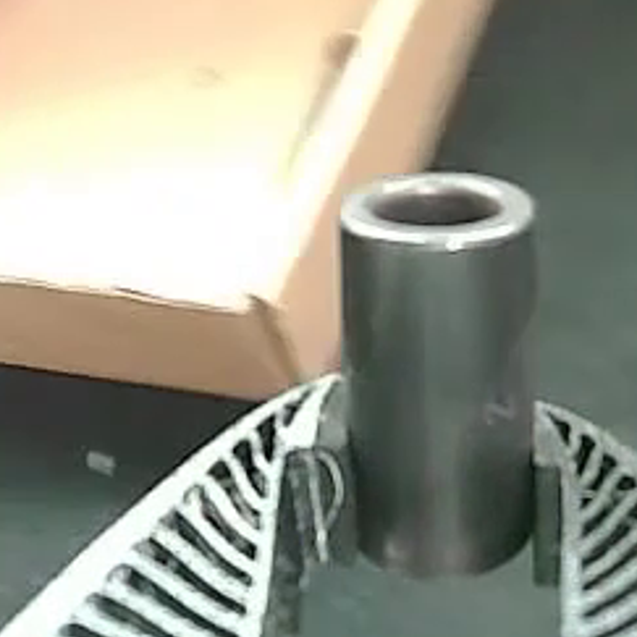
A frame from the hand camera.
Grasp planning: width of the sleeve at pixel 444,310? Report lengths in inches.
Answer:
I'd say 0.7 in.
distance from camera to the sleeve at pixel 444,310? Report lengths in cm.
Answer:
Its depth is about 11.2 cm.
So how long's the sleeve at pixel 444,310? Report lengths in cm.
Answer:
It's about 4.1 cm long.
